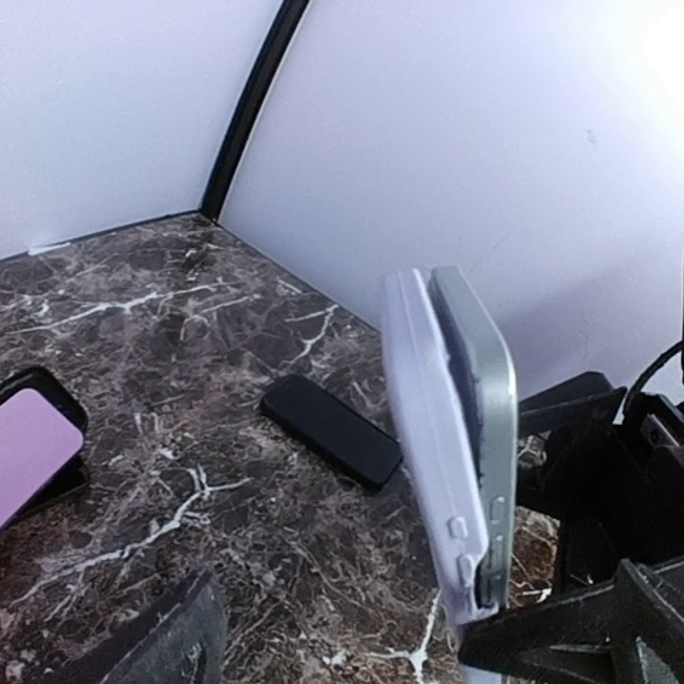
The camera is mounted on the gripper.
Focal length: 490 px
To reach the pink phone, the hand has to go left.
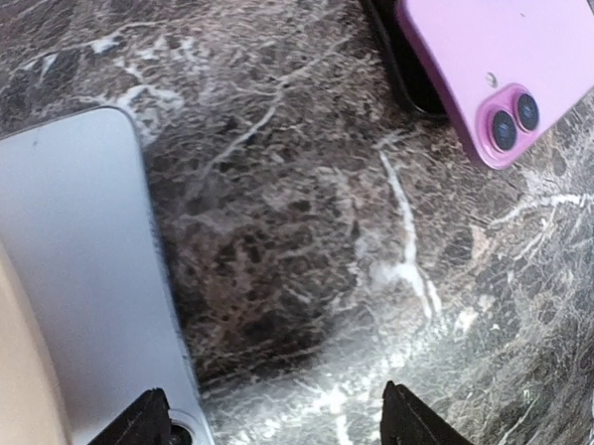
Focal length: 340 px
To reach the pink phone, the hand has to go right.
